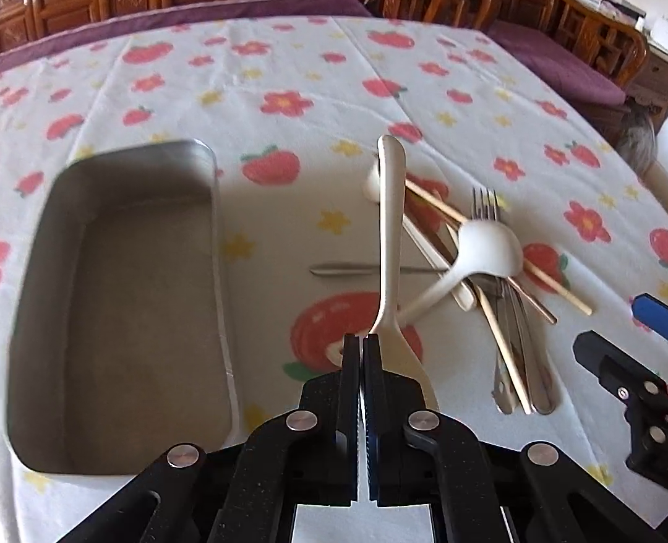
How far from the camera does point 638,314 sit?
184 millimetres

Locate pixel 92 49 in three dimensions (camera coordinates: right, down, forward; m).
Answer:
(-0.415, -0.359, 0.461)

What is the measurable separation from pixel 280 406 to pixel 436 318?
113 mm

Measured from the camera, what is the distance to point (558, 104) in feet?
1.555

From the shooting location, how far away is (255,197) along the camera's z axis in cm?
28.7

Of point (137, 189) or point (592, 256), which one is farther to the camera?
point (592, 256)

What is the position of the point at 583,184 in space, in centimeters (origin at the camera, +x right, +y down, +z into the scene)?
(27.9, -9.5, 35.3)

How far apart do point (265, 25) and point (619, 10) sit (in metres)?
1.678

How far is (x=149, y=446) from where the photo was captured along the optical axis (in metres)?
0.175

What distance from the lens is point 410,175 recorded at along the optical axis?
1.049 feet

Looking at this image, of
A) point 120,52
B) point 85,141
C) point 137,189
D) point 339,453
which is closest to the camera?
point 339,453

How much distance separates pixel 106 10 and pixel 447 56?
1.118 metres

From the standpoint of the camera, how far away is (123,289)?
0.745ft

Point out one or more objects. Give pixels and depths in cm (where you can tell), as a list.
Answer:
- metal fork [489,211]
- white ladle [477,257]: 24.1 cm
- cream spoon [390,226]: 14.8 cm
- chopsticks [505,356]: 21.6 cm
- thin metal utensil [344,271]: 25.5 cm
- bench [563,65]: 86.0 cm

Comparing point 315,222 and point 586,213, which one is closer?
point 315,222

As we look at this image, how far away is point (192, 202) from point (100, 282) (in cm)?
9.2

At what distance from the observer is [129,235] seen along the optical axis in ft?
0.827

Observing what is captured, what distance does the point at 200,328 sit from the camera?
0.722ft
